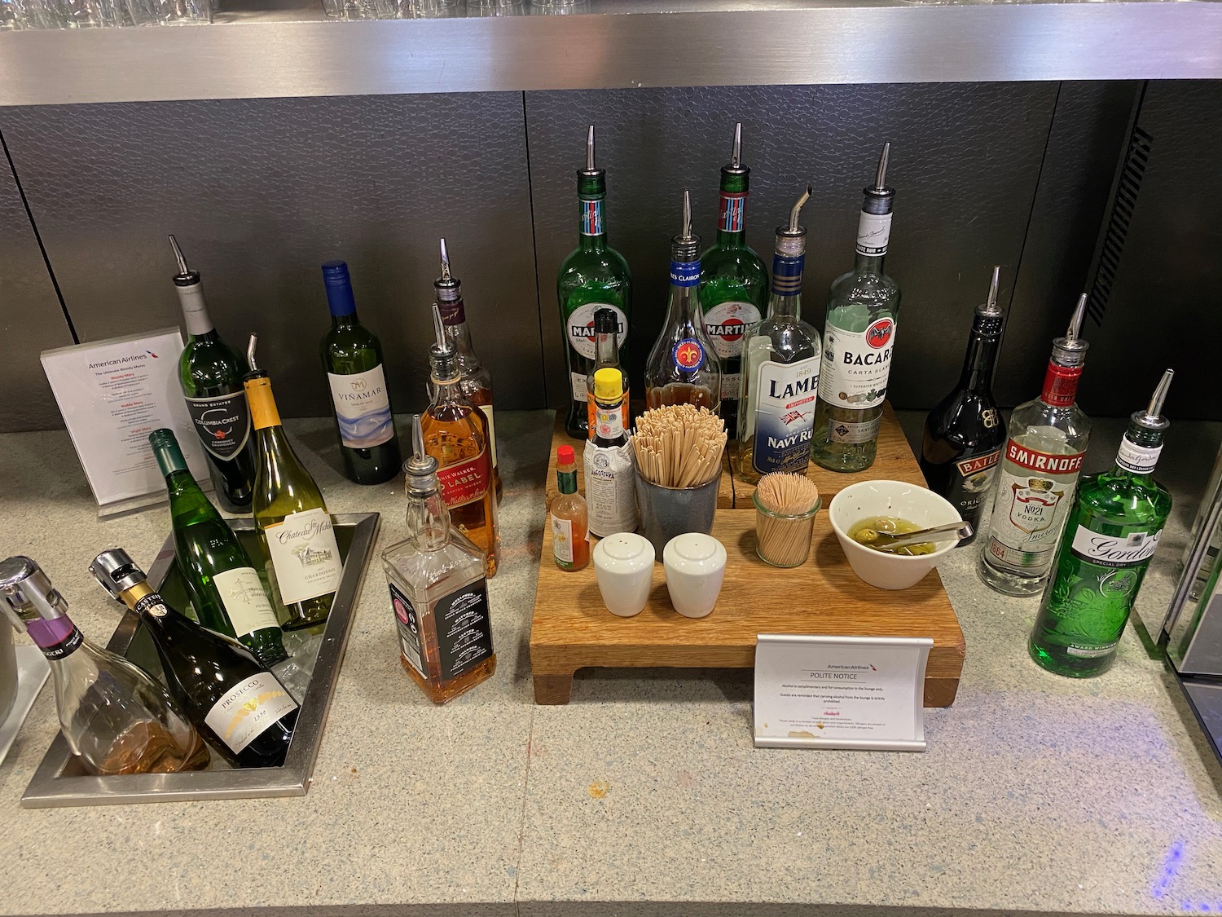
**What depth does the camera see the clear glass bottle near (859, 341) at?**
1.29m

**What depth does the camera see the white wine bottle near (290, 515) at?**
1.25m

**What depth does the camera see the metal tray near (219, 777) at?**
1.11m

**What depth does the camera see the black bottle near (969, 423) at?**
1.31m

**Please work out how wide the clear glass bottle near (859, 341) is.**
0.08m

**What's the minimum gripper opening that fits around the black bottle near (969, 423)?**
0.09m

